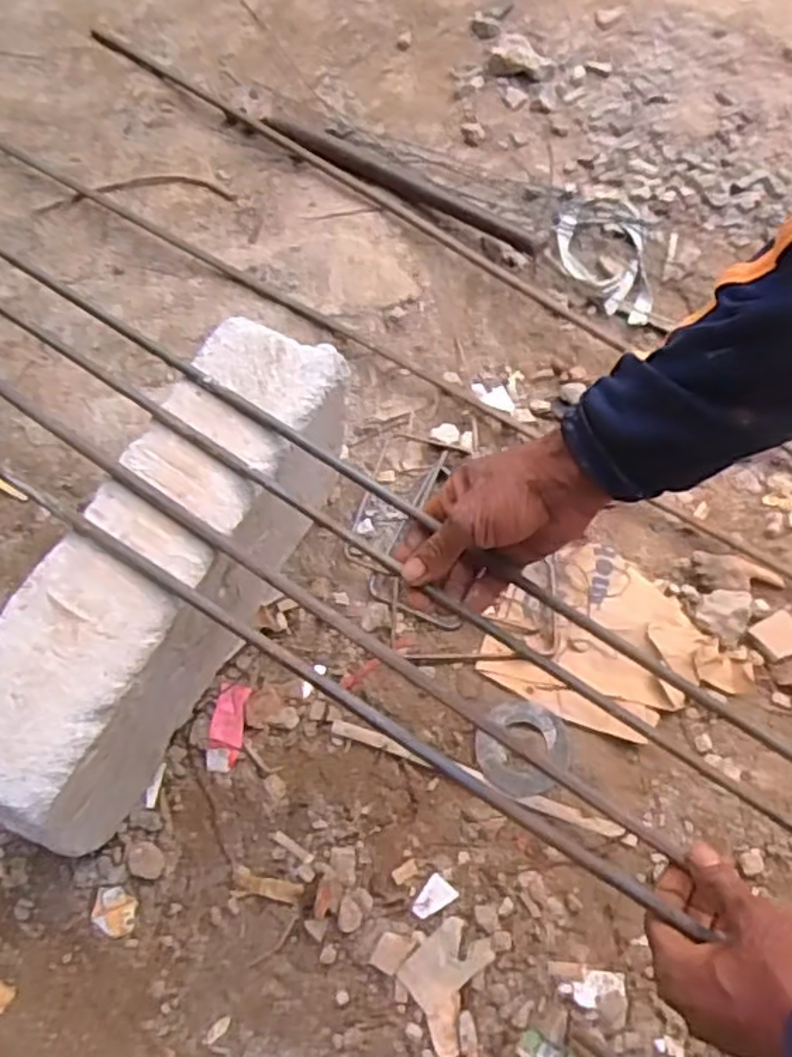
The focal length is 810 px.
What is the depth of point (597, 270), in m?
0.874
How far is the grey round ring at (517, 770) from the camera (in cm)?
66.2
